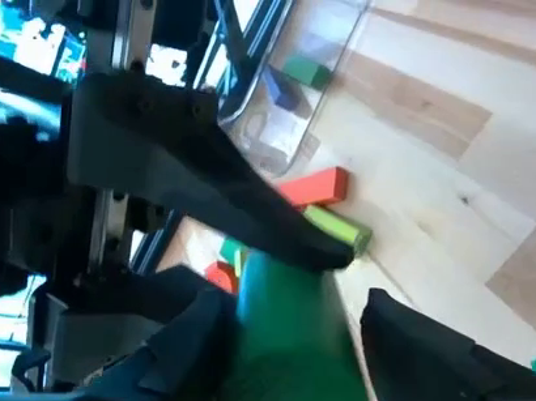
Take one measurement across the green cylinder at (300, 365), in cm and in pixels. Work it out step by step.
Real span ~ 2.4 cm
Edges: (235, 352), (362, 378)
Span in pixels = sqrt((362 - 235)**2 + (378 - 352)**2) = 130 px
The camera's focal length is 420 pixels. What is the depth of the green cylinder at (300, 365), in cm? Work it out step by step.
Depth = focal length * real span / span in pixels = 420 * 2.4 / 130 = 7.8 cm
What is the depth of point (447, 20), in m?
0.334
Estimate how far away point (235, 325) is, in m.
0.092
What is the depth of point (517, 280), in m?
0.243
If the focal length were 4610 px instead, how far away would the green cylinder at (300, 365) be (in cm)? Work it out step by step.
Depth = focal length * real span / span in pixels = 4610 * 2.4 / 130 = 85.1 cm
